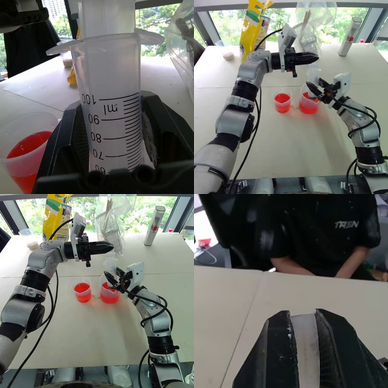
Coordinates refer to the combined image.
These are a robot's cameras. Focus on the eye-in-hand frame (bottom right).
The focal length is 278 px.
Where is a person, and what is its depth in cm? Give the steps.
Pixel: (320, 213)
Opposite edges: (258, 204), (376, 204)
Apparent span = 376 - 258 = 118 px
Real span ≈ 38.9 cm
Depth = focal length * real span / apparent span = 278 * 38.9 / 118 = 91.6 cm
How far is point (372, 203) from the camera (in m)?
0.90
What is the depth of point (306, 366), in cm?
9.0
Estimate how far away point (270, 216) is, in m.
0.89
